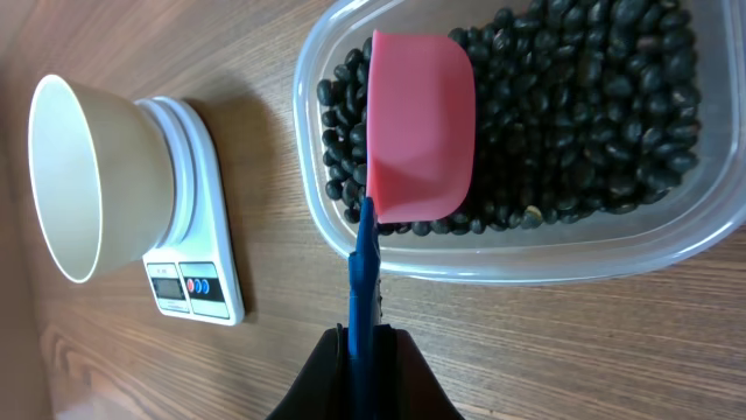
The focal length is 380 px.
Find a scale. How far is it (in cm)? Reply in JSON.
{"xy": [190, 267], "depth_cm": 35.8}
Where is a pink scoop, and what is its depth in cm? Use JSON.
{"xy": [421, 79], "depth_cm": 12.7}
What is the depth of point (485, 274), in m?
0.136
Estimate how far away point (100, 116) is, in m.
0.268
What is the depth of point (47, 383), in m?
0.871
